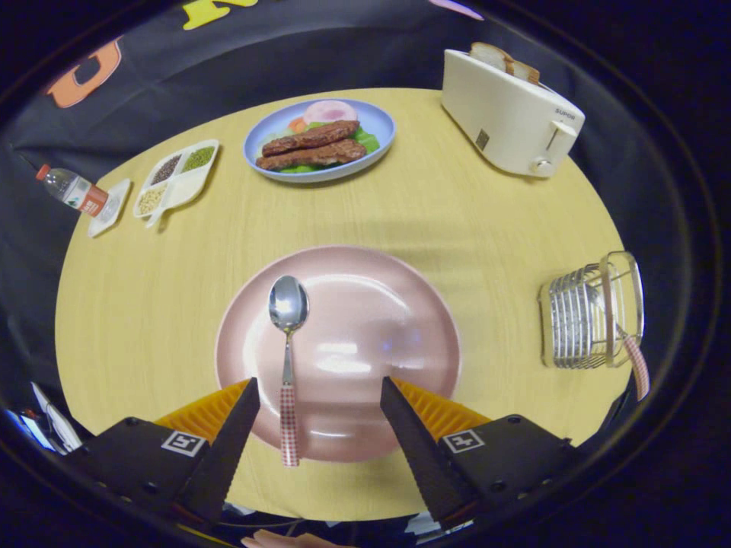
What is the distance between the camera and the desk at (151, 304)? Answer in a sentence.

The desk at (151, 304) sits about 0.206 meters away.

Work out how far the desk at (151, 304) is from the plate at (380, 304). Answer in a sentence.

I get 0.263 meters.

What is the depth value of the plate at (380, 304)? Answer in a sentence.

It's about 0.205 meters away.

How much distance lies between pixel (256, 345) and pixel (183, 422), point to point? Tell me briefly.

Looks like 0.126 meters.

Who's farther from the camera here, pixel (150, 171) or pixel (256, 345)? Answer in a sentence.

Pixel (150, 171) is farther.

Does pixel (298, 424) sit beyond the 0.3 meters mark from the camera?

no

